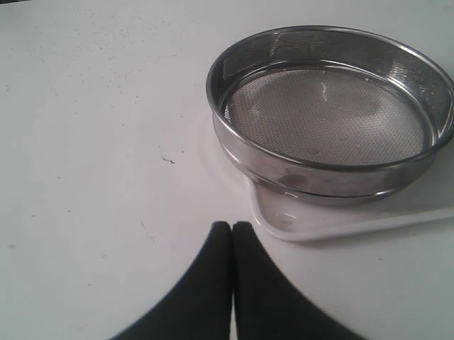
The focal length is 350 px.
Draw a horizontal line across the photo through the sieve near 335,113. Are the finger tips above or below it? Below.
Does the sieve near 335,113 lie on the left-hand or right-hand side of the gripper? Right.
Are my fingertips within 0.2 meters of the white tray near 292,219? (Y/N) Y.
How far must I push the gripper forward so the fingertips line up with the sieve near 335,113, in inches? 9.3 inches.
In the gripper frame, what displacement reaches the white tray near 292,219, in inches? Right 2.0 inches, down 2.8 inches and forward 5.3 inches.
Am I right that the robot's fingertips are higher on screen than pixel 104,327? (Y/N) Y.
